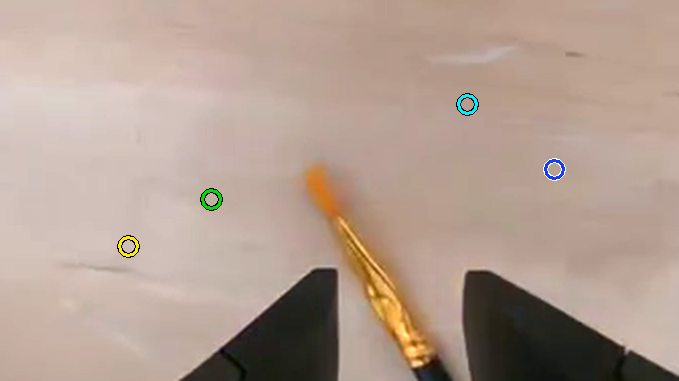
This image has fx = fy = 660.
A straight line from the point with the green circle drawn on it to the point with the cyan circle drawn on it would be 55 millimeters long.
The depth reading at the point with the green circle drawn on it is 135 millimeters.
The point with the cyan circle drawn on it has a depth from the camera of 126 millimeters.
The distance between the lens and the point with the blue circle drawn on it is 127 millimeters.
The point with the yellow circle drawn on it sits 140 millimeters from the camera.
